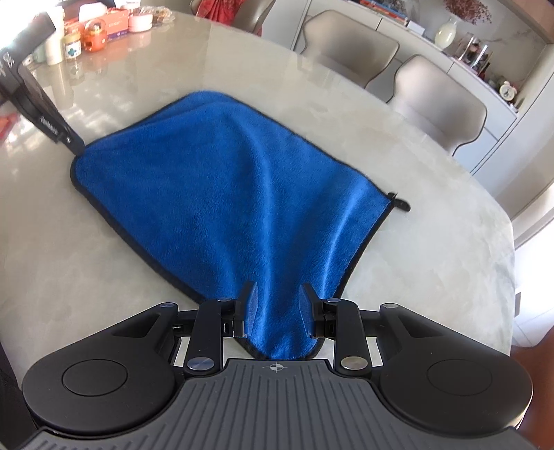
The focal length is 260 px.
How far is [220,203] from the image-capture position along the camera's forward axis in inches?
10.72

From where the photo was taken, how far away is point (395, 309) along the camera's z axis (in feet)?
0.28

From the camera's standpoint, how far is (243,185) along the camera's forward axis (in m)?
0.29

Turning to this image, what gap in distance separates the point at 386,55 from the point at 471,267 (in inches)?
37.89

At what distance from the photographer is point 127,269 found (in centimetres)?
21.6

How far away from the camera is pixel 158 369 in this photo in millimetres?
52

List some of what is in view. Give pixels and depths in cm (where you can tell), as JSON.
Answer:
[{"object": "towel", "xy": [221, 194], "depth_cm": 27.9}, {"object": "tape roll", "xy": [94, 30]}]

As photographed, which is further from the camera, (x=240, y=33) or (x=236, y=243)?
(x=240, y=33)

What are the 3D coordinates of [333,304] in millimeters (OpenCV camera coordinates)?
(21, 29, 97)

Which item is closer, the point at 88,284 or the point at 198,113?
the point at 88,284

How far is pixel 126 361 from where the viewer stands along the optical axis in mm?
52

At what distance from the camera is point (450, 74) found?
88.1 cm

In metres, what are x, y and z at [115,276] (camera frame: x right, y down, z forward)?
(-0.153, 0.044, 0.209)

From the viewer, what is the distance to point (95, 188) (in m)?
0.24

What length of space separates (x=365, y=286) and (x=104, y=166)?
0.34 metres

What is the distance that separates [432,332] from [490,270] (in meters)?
0.47

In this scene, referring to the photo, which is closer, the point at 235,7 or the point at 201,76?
the point at 201,76

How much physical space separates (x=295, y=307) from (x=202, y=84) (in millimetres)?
419
